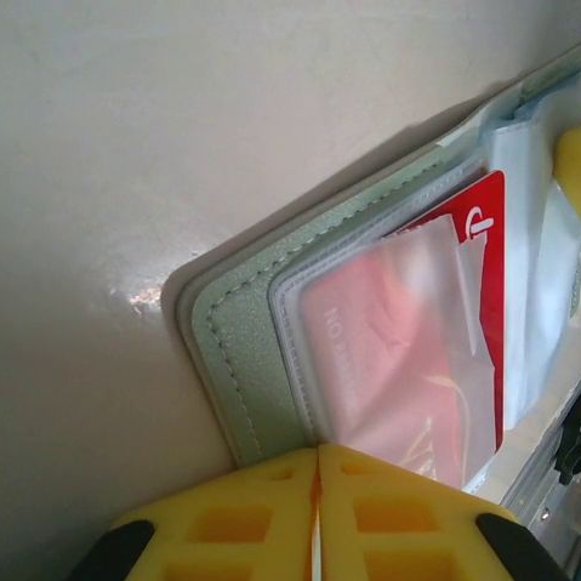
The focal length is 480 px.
After a vertical cut through the gripper's center, which piece, right or left, should I keep to hold on to the red card at x=490, y=257?
Answer:
Right
To set a cup down right next to the red card at x=490, y=257, which side of the image should it go on, right or left?
Answer:
Right
